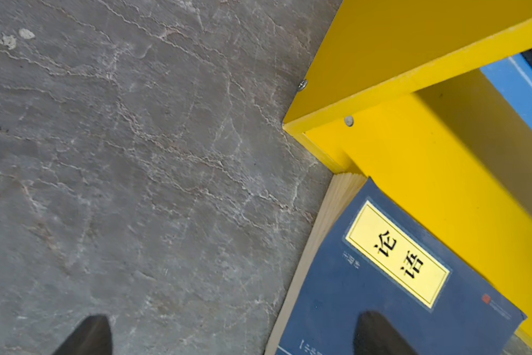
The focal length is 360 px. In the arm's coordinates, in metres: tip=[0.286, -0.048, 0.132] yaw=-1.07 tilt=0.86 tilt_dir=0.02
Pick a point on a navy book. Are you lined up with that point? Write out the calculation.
Navy book: pixel (396, 304)
Spot straight below the gripper: (118, 284)
Error right in the image ≈ 0.191 m
Error up in the image ≈ -0.019 m
Image right, in the arm's axes = (cos(yaw), sin(yaw)) = (cos(-1.07), sin(-1.07)) = (0.480, -0.877)
Image up, in the arm's axes = (-sin(yaw), cos(yaw)) = (0.877, 0.480)
Move = error right * image right + error up * image up = 0.191 * (0.480, -0.877) + (-0.019) * (0.877, 0.480) = (0.075, -0.177) m
Goal = tip + move = (0.286, -0.048) + (0.075, -0.177) = (0.361, -0.225) m
Distance to move = sqrt(0.075^2 + (-0.177)^2) = 0.192 m
Lined up (within 0.02 m)? 0.192 >= 0.02, so no
